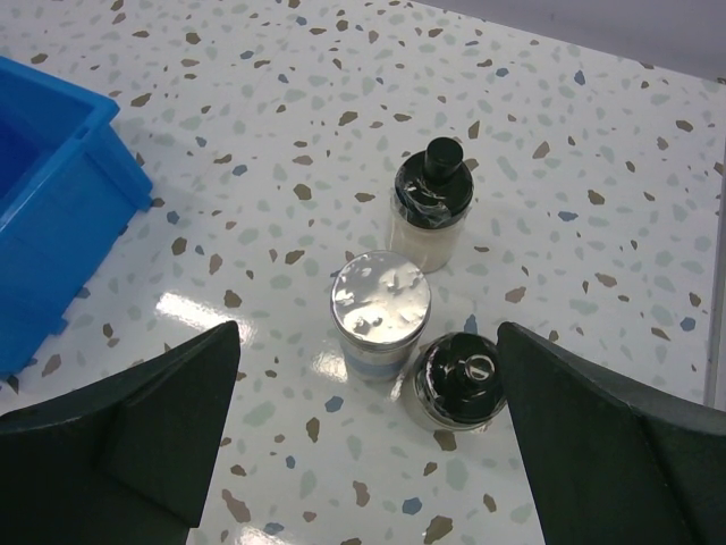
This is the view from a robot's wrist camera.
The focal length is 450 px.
closest between pixel <465, 259> and pixel <370, 354>: pixel <370, 354>
pixel <252, 397>–pixel <461, 219> distance (inches): 9
greater camera distance (pixel <28, 441>, pixel <461, 219>): pixel <461, 219>
distant one of pixel <490, 395>, pixel <90, 183>: pixel <90, 183>
camera-to-pixel <252, 397> distance (inches): 15
